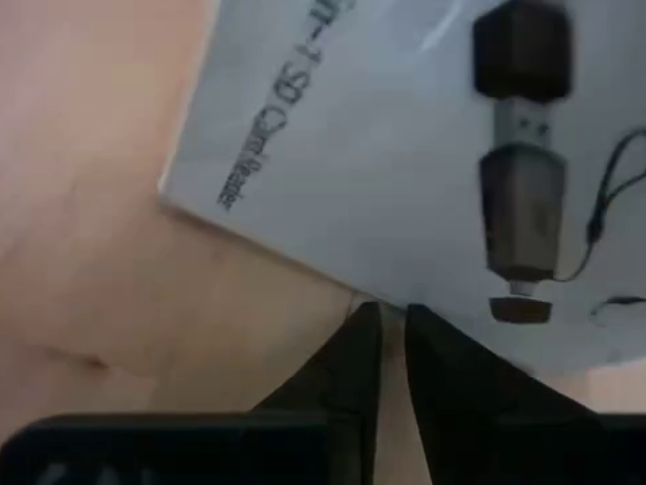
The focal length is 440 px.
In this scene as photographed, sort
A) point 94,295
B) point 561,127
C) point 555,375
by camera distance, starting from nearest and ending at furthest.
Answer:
point 561,127 < point 94,295 < point 555,375

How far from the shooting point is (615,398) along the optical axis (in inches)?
4.87

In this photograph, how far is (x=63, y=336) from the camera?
0.264 feet

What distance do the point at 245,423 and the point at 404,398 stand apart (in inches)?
3.04

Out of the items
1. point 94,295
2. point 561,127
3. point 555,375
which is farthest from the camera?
point 555,375

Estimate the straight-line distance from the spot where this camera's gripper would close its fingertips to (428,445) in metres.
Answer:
0.033

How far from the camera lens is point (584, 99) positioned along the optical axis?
0.060 m

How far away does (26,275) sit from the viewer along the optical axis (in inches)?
3.16

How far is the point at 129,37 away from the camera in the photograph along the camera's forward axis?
95mm

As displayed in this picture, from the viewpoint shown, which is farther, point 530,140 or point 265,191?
point 265,191

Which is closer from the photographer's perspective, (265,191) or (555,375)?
(265,191)

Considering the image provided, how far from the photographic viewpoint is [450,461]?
70 millimetres

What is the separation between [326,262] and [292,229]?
0.011 meters

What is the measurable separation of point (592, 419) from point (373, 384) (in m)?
0.040

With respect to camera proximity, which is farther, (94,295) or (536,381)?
(94,295)

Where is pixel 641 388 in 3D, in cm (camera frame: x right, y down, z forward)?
(9.9, 4.5, 12.7)

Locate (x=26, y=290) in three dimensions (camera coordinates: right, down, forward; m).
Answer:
(-0.052, 0.008, 0.080)

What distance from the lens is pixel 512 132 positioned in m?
0.066

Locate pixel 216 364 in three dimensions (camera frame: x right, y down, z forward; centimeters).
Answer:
(-2.2, 2.5, 9.0)

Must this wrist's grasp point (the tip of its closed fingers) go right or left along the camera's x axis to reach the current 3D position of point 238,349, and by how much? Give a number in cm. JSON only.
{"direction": "left", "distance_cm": 3.5}

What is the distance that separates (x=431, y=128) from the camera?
0.230ft

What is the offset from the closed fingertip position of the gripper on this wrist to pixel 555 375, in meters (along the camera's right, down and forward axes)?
(0.048, 0.017, 0.010)

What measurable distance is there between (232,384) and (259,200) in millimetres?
38

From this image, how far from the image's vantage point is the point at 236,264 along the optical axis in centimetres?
9.5
